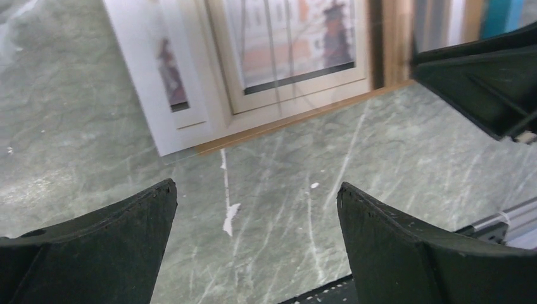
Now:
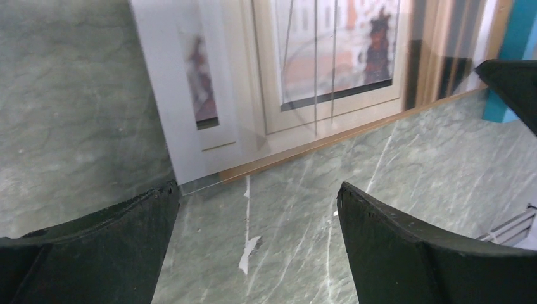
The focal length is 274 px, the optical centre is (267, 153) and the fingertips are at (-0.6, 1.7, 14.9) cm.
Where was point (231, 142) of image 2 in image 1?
[202, 121]
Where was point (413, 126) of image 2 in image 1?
[388, 105]
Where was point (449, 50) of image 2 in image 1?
[417, 30]
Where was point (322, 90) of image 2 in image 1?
[282, 75]
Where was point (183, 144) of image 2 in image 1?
[162, 126]
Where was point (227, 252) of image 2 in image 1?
[210, 215]
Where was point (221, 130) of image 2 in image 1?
[192, 112]
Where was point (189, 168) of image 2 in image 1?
[169, 144]
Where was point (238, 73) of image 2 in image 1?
[201, 65]
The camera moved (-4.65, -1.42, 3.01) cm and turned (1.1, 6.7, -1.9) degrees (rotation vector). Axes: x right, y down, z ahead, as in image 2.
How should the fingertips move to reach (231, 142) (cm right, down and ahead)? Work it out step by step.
In image 1: (202, 121)
Lens distortion: small
Corrected for the turn = (202, 121) rotated by (-1.1, -6.7, 1.9) degrees = (168, 123)
Shift in x = 168 - 231 = -63 px
Pixels from centre = 168 - 267 = -99 px
Depth = (focal length * move right - pixels from centre * move ahead) / shift = (274 * (-4.65) - (-99) * 3.01) / (-63) = (-1274.1 - (-297.99)) / (-63) = -976.11 / (-63) = 15.5 cm
Right of the camera = (x - centre x) * depth / focal length = (231 - 267) * 15.5 / 274 = -2.0 cm
Down from the camera = (y - centre y) * depth / focal length = (142 - 153) * 15.5 / 274 = -0.6 cm
Offset = (right, down, depth) - fingertips = (-2.0, -0.6, 15.5) - (-0.6, 1.7, 14.9) = (-1.4, -2.3, 0.6) cm
Between the fingers? no
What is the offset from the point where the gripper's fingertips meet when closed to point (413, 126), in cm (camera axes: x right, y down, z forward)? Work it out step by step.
In image 1: (388, 105)
Lens distortion: small
Corrected for the turn = (388, 105) rotated by (-1.1, -6.7, 1.9) degrees = (352, 116)
Shift in x = 352 - 413 = -61 px
Pixels from centre = 352 - 267 = 85 px
Depth = (focal length * move right - pixels from centre * move ahead) / shift = (274 * (-4.65) - 85 * 3.01) / (-61) = (-1274.1 - 255.85) / (-61) = -1529.95 / (-61) = 25.1 cm
Right of the camera = (x - centre x) * depth / focal length = (413 - 267) * 25.1 / 274 = 13.4 cm
Down from the camera = (y - centre y) * depth / focal length = (126 - 153) * 25.1 / 274 = -2.5 cm
Offset = (right, down, depth) - fingertips = (13.4, -2.5, 25.1) - (-0.6, 1.7, 14.9) = (14.0, -4.2, 10.2) cm
Between the fingers? no
